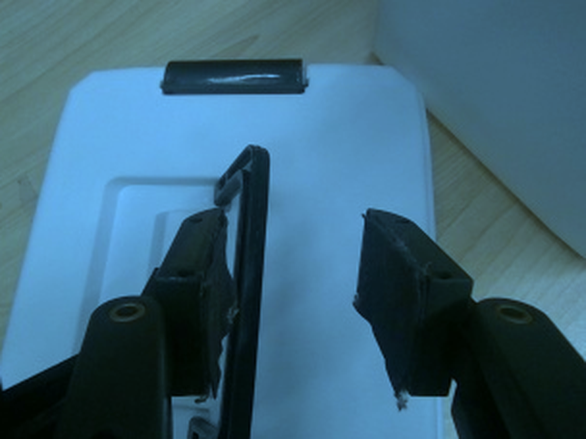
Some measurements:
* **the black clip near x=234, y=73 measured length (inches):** 2.7
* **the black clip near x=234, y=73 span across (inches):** 0.6
